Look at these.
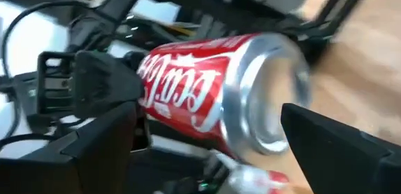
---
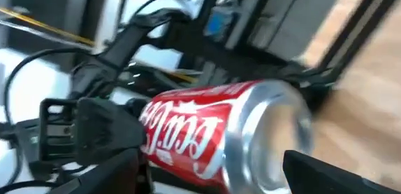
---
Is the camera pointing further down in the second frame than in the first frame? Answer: no
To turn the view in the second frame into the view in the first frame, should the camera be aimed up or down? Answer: down
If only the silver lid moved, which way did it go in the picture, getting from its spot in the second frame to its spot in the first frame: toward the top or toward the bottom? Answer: toward the top
